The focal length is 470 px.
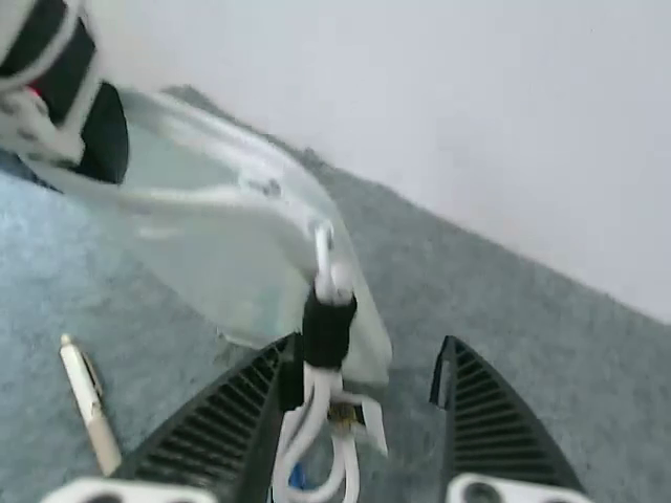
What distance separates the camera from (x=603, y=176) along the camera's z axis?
362 millimetres

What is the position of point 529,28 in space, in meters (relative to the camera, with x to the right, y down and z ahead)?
(0.135, -0.164, 0.348)

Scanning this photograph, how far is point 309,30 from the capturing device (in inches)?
18.46

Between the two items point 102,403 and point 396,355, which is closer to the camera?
point 102,403

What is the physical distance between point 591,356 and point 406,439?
0.162m

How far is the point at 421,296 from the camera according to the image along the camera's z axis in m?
0.382

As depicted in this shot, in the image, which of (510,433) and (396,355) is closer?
(510,433)

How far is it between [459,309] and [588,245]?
12.4 centimetres

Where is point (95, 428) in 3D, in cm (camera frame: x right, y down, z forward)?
(-14.2, 10.0, 26.9)

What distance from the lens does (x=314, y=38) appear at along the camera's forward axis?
469mm

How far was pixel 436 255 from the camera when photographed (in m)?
0.421

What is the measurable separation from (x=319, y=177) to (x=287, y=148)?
0.079 meters

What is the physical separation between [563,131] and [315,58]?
0.827 ft

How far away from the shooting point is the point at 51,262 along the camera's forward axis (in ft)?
1.252

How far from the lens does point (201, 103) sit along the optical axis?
611 millimetres

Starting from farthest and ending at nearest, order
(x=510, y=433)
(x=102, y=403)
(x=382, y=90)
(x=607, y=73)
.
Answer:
(x=382, y=90)
(x=607, y=73)
(x=102, y=403)
(x=510, y=433)

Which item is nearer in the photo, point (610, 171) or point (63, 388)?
point (63, 388)

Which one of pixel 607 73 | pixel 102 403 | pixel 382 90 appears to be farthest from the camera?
pixel 382 90

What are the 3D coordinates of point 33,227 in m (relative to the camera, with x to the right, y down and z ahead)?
(-0.271, -0.021, 0.410)

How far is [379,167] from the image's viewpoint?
1.613 ft

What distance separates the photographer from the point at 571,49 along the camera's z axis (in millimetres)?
338

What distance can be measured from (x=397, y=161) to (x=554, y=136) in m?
0.151

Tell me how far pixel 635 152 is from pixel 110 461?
0.393 meters
